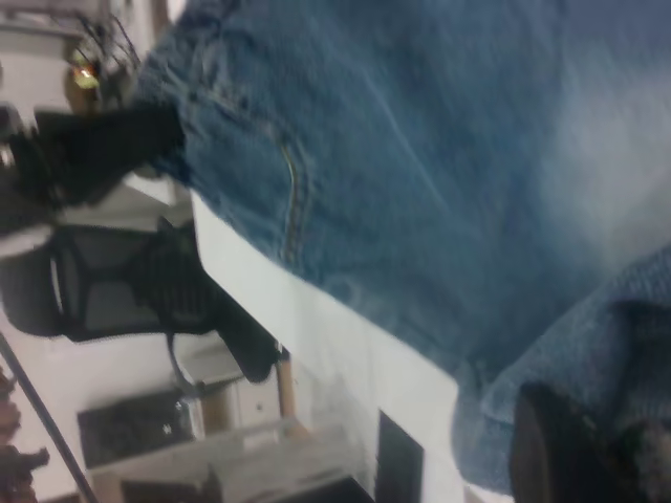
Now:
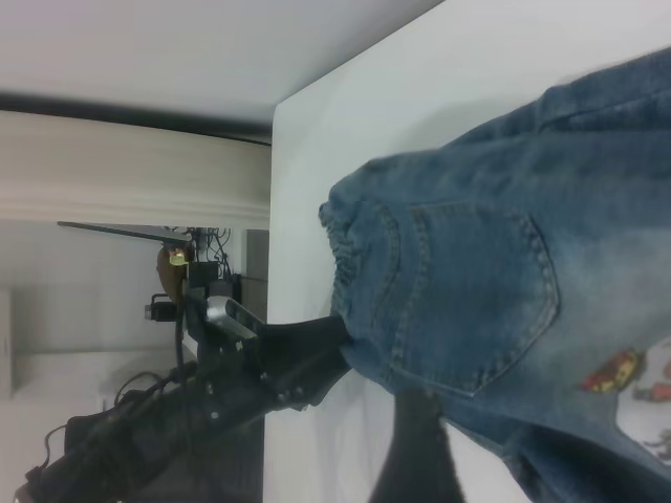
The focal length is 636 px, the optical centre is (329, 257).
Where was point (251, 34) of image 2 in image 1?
out of view
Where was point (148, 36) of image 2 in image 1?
out of view
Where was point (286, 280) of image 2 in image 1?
out of view
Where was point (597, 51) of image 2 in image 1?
out of view
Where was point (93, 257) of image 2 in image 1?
out of view
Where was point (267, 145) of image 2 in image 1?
out of view
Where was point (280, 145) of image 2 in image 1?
out of view
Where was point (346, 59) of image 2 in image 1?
out of view
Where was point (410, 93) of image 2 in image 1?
out of view
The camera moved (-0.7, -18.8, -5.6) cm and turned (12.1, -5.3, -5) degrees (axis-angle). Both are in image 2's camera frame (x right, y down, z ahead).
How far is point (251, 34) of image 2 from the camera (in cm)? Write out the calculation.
In image 1: out of view, so can't triangulate
Depth: about 60.8 cm
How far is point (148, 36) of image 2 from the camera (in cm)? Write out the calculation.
In image 1: out of view, so can't triangulate
Depth: about 62.3 cm
